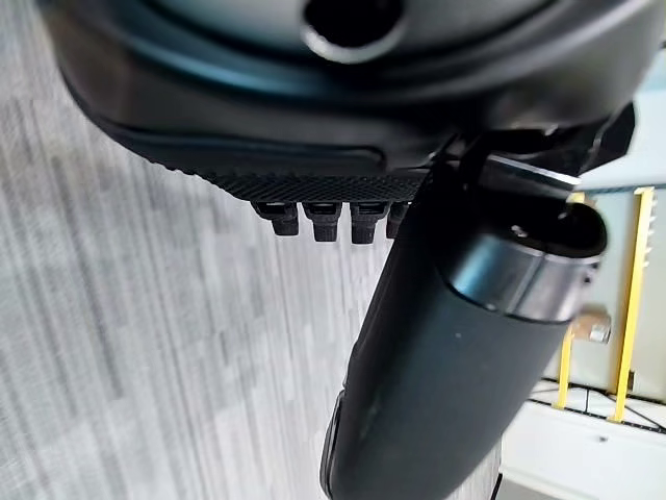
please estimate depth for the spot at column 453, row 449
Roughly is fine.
0.07 metres.

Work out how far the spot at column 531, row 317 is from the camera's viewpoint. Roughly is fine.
0.05 metres.

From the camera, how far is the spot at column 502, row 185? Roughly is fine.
0.06 metres.

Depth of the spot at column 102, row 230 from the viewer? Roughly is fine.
0.56 metres.

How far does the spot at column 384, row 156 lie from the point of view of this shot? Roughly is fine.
0.06 metres.

